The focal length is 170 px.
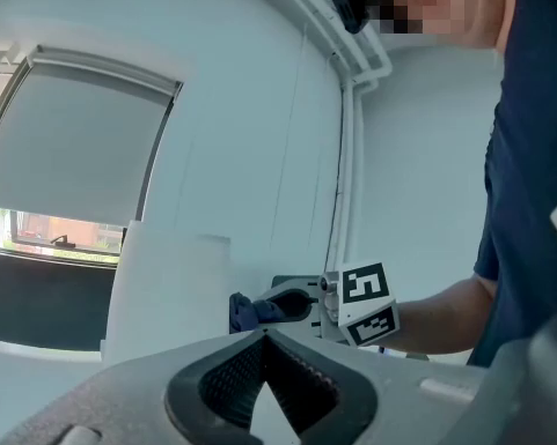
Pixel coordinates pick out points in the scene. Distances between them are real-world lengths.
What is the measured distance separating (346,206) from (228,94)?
3.113ft

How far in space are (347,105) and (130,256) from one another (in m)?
1.690

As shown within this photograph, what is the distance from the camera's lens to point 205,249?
16.4 cm

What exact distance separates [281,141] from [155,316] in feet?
2.920

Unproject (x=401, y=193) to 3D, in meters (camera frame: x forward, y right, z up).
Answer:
(1.113, 0.868, 0.224)

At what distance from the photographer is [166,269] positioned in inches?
5.47

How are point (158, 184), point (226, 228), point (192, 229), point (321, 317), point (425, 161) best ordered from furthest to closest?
1. point (425, 161)
2. point (226, 228)
3. point (192, 229)
4. point (158, 184)
5. point (321, 317)

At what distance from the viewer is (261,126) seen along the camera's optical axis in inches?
30.27

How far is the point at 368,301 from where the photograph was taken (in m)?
0.158

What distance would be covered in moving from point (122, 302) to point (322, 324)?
22.2 centimetres

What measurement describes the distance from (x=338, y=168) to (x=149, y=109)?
1170mm

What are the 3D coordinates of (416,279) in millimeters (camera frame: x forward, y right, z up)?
(934, 901, -342)

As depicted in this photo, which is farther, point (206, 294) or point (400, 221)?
point (400, 221)

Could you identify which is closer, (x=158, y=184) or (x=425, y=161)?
(x=158, y=184)

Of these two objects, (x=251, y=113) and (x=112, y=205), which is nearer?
(x=112, y=205)

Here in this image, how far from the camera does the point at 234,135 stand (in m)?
0.679

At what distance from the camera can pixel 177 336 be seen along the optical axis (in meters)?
0.136

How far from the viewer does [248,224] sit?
0.721 meters

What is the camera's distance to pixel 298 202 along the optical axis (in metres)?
0.936

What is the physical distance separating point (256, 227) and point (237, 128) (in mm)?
426

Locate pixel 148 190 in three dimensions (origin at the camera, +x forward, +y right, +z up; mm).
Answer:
(451, -385, 107)

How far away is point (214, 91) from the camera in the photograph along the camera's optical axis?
0.619m

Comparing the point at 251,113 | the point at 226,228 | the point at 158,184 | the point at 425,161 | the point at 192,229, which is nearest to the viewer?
the point at 158,184
